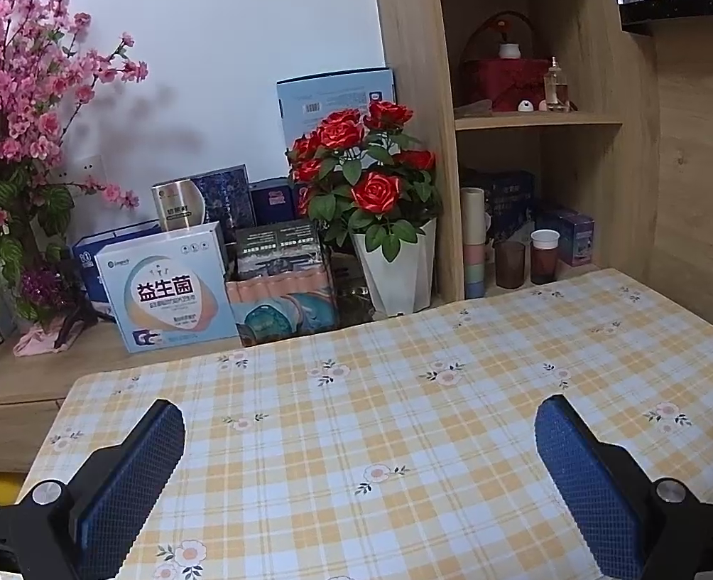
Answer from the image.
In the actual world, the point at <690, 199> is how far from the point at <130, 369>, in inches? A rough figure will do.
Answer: 50in.
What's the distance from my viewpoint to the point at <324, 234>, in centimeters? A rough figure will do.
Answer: 95cm.
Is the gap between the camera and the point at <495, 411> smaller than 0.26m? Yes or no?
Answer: No.
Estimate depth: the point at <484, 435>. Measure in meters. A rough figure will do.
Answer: 0.52m.
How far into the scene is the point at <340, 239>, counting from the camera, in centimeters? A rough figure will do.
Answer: 81cm.
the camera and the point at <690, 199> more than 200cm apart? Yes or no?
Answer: No.
